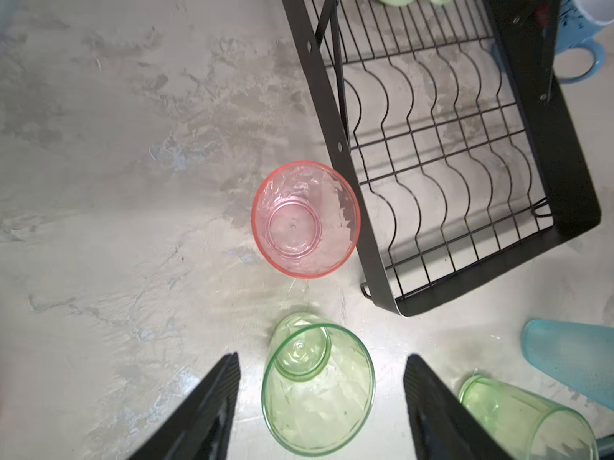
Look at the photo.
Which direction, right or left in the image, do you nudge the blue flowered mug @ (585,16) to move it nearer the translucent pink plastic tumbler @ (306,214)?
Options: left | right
left
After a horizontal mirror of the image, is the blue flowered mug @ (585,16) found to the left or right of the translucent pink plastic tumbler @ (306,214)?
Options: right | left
left
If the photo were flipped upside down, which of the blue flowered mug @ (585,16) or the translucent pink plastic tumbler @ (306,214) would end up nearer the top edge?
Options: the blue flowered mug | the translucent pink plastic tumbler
the translucent pink plastic tumbler
